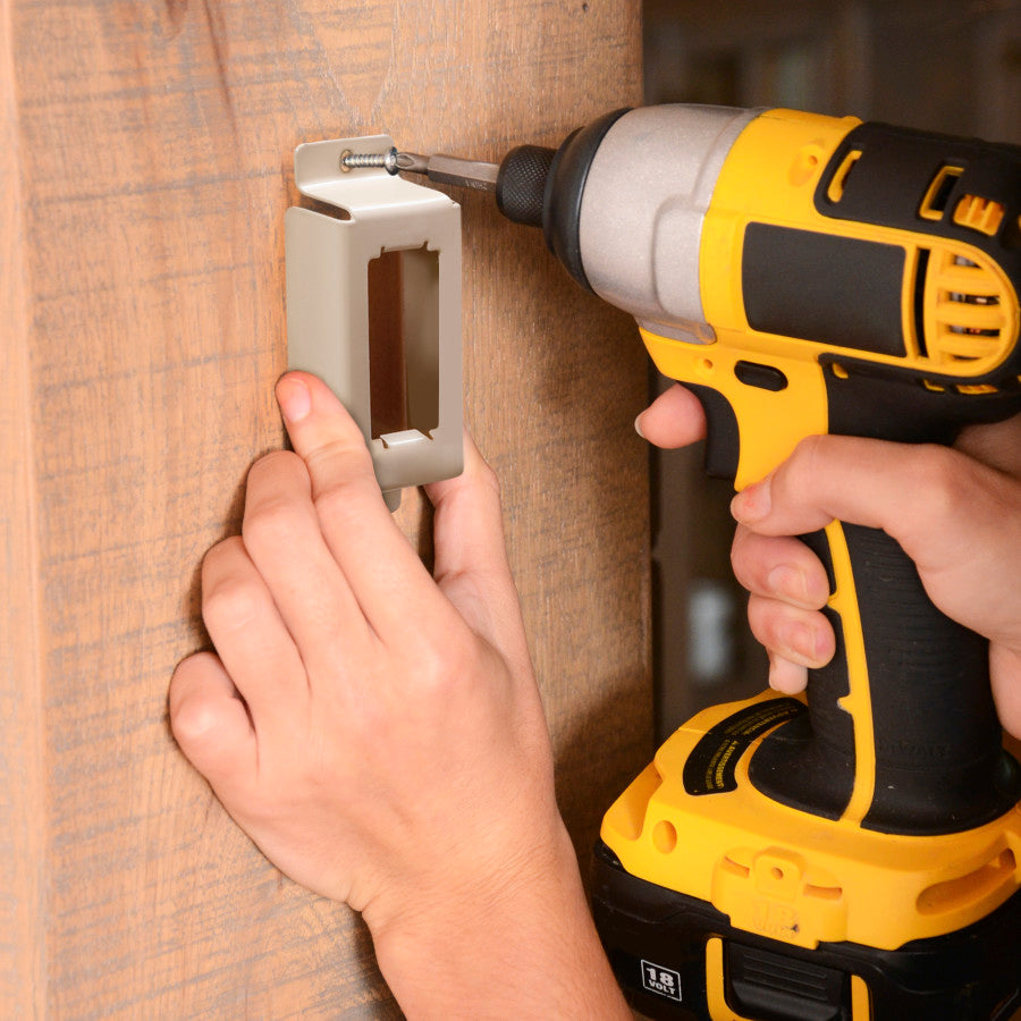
* **greater camera distance (the point at <666, 877>, the beige mounting bracket):** point at <666, 877>
* **the point at <917, 41> farther than the rectangular bracket opening at pixel <403, 343> by (centimeters):** 20.5
* **the black rubber grip at pixel <524, 184> observed depth (centimeters):** 52.4
* **camera range to the point at <547, 343> (centimeters):** 57.9
* **the point at <231, 39> distance from lens (centimeters):** 46.6
